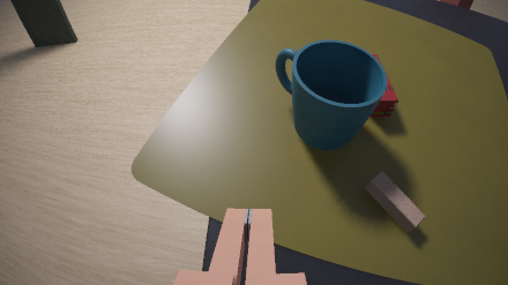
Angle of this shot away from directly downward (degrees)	32°
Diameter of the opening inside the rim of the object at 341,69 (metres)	0.074 m
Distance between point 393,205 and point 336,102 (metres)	0.125 m
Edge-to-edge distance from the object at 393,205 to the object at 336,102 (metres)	0.041 m
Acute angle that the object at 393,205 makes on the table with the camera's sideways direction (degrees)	56°
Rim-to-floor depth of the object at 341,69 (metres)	0.069 m
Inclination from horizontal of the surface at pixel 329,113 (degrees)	87°
